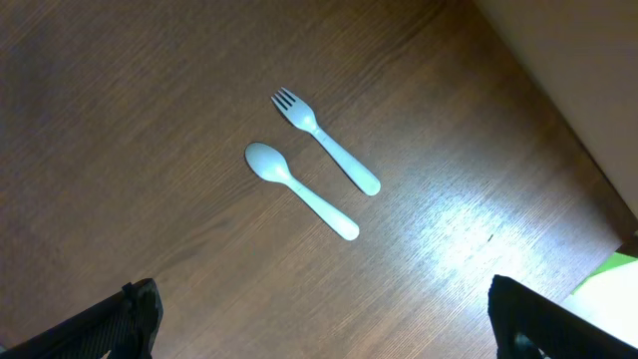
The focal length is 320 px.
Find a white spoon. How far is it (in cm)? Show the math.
Pixel: (266, 161)
Edges: (247, 147), (357, 235)
Apparent size = sqrt((357 - 247)**2 + (235 - 147)**2) = 141 px
Real size ~ 16.0 cm
Depth = focal length * real size / apparent size = 320 * 16.0 / 141 = 36.3 cm
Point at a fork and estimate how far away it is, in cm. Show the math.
Pixel: (291, 105)
Edges: (277, 92), (377, 191)
Apparent size = sqrt((377 - 277)**2 + (191 - 92)**2) = 141 px
Real size ~ 15.8 cm
Depth = focal length * real size / apparent size = 320 * 15.8 / 141 = 35.9 cm
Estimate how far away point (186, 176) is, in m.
0.35
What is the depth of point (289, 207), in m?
0.37
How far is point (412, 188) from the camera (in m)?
0.39
